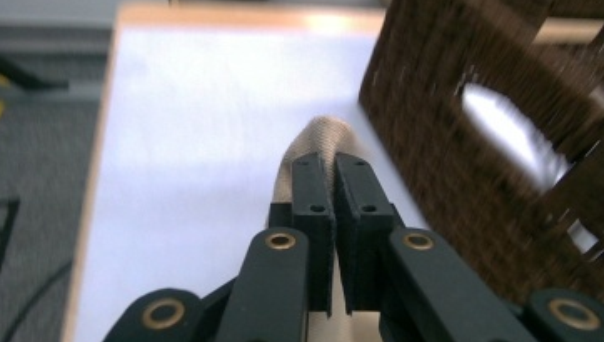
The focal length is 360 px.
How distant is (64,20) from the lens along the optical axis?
1.274 meters

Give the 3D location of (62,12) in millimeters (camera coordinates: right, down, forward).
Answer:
(-859, -569, 1250)

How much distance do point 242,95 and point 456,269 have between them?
0.261 metres

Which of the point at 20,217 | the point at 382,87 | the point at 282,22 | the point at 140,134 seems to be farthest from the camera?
the point at 20,217

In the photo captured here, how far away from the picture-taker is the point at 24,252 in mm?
794

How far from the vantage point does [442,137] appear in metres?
0.222

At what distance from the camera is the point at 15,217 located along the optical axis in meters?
0.842

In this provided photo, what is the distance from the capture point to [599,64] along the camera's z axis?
36.2 centimetres

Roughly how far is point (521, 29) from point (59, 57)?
58.93 inches

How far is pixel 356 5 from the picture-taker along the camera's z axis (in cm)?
196.3

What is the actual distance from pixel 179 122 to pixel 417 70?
17.3 centimetres

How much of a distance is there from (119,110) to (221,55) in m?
0.111

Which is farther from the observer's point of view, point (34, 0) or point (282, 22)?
point (34, 0)

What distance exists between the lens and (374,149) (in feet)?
0.933

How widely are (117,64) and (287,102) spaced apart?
149 mm

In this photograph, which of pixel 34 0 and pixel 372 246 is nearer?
pixel 372 246

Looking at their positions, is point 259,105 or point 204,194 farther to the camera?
point 259,105

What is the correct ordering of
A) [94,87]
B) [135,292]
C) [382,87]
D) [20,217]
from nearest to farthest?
[135,292] < [382,87] < [20,217] < [94,87]

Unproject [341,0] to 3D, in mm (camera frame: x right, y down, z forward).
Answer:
(213, -933, 1965)

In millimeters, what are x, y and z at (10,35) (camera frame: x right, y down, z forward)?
(-1034, -480, 1234)

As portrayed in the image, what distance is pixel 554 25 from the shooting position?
0.314m

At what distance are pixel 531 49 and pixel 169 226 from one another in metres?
0.207

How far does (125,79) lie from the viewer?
0.289m
